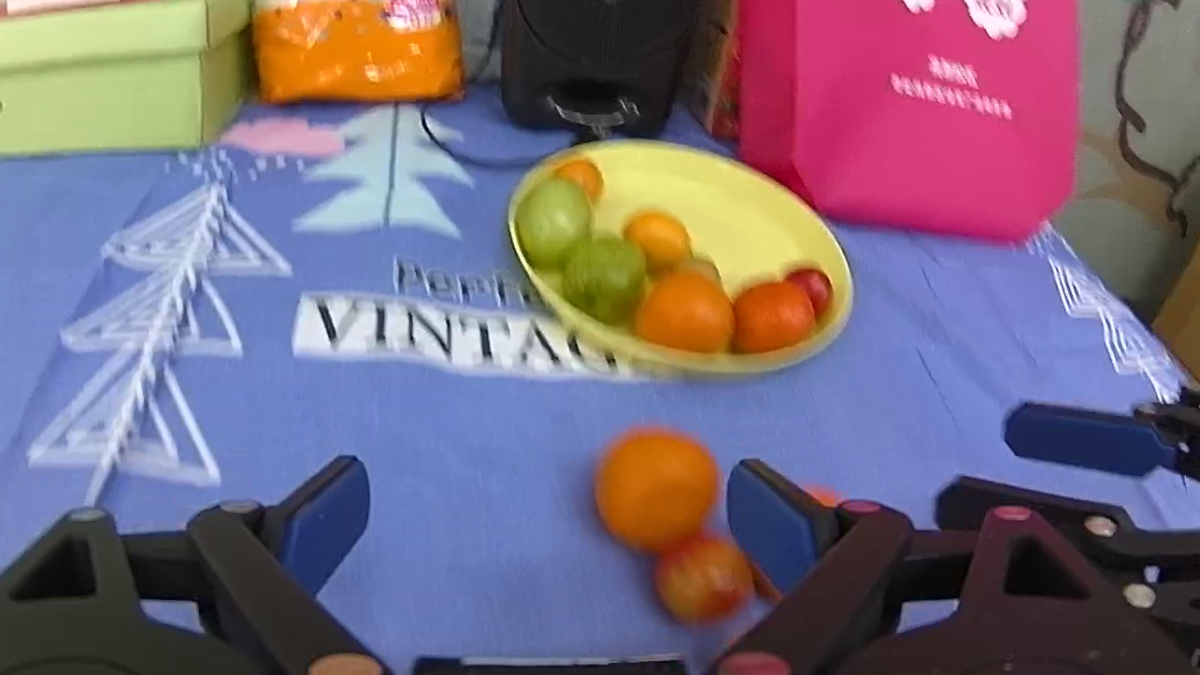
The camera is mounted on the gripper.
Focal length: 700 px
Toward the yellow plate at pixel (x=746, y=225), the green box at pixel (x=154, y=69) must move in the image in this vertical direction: down.
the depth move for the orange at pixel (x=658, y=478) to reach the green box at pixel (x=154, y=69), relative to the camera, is farther
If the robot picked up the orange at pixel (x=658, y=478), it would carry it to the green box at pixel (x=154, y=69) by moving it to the left in the frame.
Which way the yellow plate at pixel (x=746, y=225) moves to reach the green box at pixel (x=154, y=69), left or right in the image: left.
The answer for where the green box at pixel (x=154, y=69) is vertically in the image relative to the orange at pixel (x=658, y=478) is up.
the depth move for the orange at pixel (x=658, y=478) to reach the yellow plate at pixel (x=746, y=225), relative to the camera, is farther
